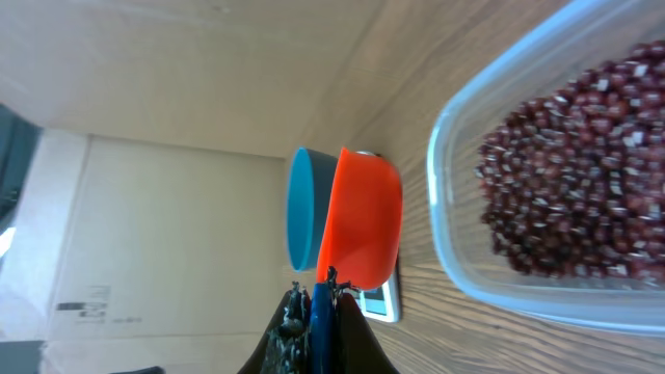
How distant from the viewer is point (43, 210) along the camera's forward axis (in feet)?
3.31

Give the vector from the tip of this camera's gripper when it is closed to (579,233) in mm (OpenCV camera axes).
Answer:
(119, -12, 64)

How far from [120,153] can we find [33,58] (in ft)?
1.62

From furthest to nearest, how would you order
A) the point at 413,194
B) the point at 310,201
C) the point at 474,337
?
the point at 310,201 → the point at 413,194 → the point at 474,337

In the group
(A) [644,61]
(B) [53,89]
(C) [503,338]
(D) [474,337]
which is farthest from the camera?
(B) [53,89]

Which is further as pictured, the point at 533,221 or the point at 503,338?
the point at 503,338

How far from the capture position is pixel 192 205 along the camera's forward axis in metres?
1.13

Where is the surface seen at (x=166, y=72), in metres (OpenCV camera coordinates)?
(-0.325, -0.226, 0.669)

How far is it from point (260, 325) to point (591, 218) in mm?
1136

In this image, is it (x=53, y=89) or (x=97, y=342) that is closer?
(x=53, y=89)

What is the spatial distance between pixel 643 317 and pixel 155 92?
2.771 ft

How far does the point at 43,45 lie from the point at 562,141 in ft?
2.54

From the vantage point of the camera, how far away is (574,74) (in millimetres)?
155

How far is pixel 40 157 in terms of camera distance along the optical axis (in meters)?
1.02

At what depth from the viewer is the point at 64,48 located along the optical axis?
0.59 meters

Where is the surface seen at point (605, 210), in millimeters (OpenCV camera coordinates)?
(124, 11, 151)

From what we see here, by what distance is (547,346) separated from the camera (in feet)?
0.68

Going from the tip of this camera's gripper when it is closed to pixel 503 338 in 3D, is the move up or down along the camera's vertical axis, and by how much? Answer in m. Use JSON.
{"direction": "down", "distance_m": 0.075}

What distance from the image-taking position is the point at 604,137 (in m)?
0.15

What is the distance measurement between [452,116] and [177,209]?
1.09 m

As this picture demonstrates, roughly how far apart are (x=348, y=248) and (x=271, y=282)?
1.11 metres

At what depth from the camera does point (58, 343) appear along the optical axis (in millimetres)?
944

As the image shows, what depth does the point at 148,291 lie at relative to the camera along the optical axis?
1045 millimetres

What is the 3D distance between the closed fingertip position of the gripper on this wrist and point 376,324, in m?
0.38

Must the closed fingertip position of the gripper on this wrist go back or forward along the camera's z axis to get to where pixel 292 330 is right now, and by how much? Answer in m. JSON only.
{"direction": "back", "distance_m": 0.026}

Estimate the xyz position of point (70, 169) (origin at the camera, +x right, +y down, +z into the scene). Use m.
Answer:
(-0.803, -0.048, 1.034)

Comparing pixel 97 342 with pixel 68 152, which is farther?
pixel 68 152
